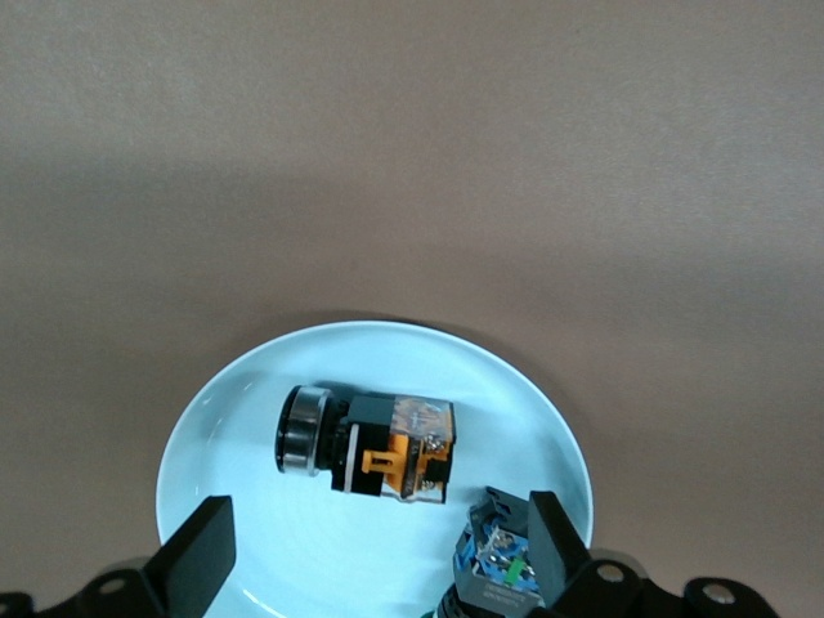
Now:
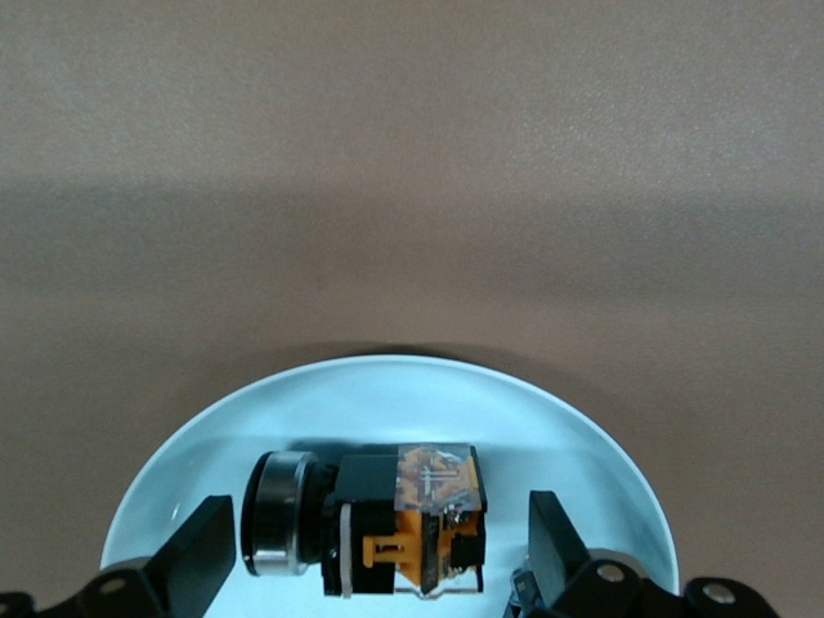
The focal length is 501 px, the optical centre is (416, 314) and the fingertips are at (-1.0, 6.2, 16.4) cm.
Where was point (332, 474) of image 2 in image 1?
[346, 406]
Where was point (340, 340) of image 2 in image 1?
[362, 309]
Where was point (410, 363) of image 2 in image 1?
[412, 332]
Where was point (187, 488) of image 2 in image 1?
[231, 408]
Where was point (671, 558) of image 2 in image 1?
[589, 510]
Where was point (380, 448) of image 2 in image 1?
[382, 395]
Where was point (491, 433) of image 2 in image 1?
[467, 395]
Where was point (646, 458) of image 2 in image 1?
[583, 433]
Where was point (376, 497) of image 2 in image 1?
[377, 422]
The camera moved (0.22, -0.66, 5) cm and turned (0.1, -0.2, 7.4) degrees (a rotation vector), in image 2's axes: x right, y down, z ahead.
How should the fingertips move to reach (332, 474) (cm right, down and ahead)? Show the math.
Same point in image 1: (346, 406)
Lens distortion: small
Corrected for the turn = (346, 406) rotated by (-0.1, 0.2, -7.4) degrees = (360, 415)
Parallax in y = 415 − 474 = -59 px
Pixels from centre = 415 − 314 = 101 px
Depth = (focal length × move down − pixels from centre × move ahead) ÷ parallax = (501 × (-0.66) − 101 × 5) ÷ (-59) = (-330.66 − 505) ÷ (-59) = -835.66 ÷ (-59) = 14.2 cm
Right of the camera = (x − centre x) × depth ÷ focal length = (332 − 416) × 14.2 ÷ 501 = -2.4 cm
Down from the camera = (y − centre y) × depth ÷ focal length = (474 − 314) × 14.2 ÷ 501 = 4.5 cm
From the fingertips = (right, down, depth) − fingertips = (-2.4, 4.5, 14.2) − (-1.0, 6.2, 16.4) = (-1.4, -1.7, -2.2) cm
Between the fingers? no
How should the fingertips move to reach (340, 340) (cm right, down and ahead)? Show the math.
Same point in image 1: (362, 309)
Lens distortion: small
Corrected for the turn = (362, 309) rotated by (-0.1, 0.2, -7.4) degrees = (364, 317)
Parallax in x = 364 − 340 = 24 px
Pixels from centre = 364 − 416 = -52 px
Depth = (focal length × move right − pixels from centre × move ahead) ÷ parallax = (501 × 0.22 − (-52) × 5) ÷ 24 = (110.22 − (-260)) ÷ 24 = 370.22 ÷ 24 = 15.4 cm
Right of the camera = (x − centre x) × depth ÷ focal length = (340 − 416) × 15.4 ÷ 501 = -2.3 cm
Down from the camera = (y − centre y) × depth ÷ focal length = (340 − 314) × 15.4 ÷ 501 = 0.8 cm
From the fingertips = (right, down, depth) − fingertips = (-2.3, 0.8, 15.4) − (-1.0, 6.2, 16.4) = (-1.3, -5.4, -1.0) cm
Between the fingers? no
